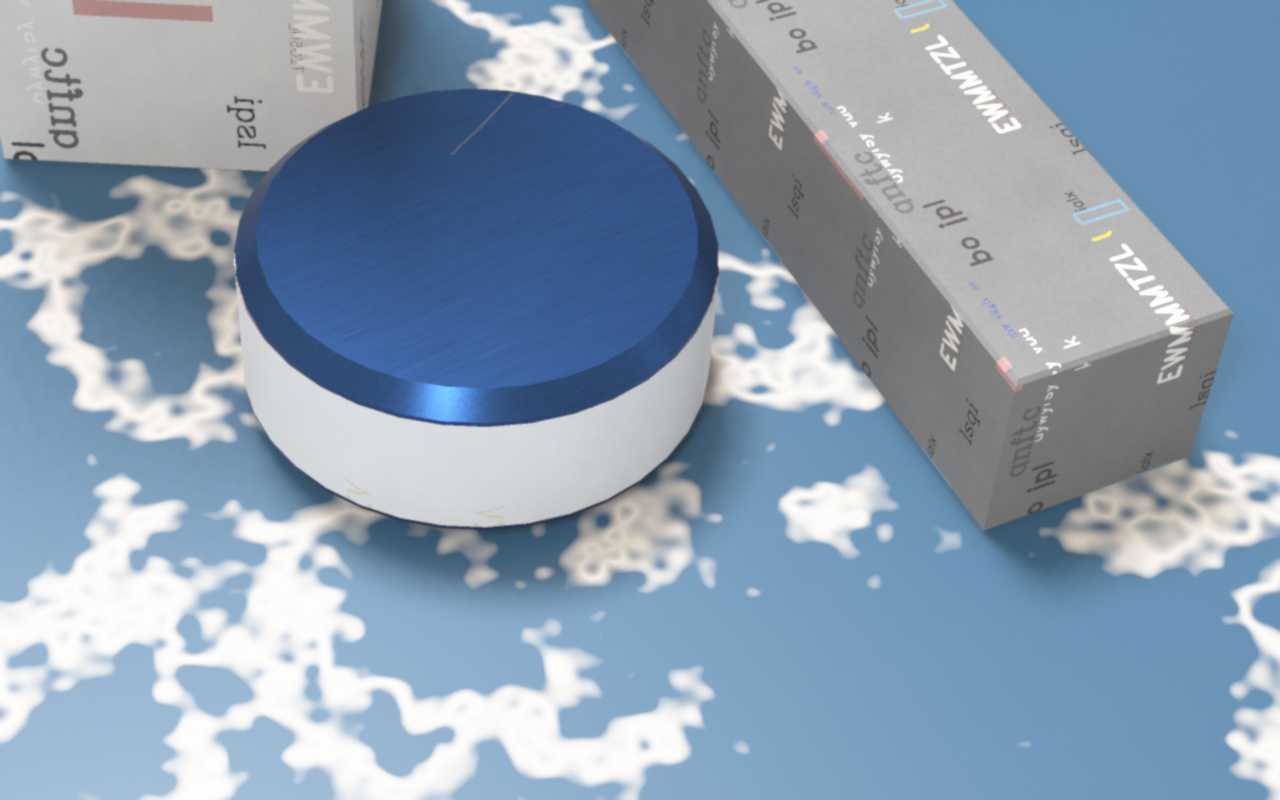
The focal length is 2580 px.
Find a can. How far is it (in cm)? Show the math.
Position in the image: (476, 308)
Endpoints: (238, 309), (715, 309)
Apparent size = 715 − 238 = 477 px
Actual size ≈ 8.2 cm
Depth = focal length × actual size / apparent size = 2580 × 8.2 / 477 = 44.4 cm
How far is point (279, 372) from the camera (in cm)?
43.7
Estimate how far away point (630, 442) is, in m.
0.44
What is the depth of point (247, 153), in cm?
50.6
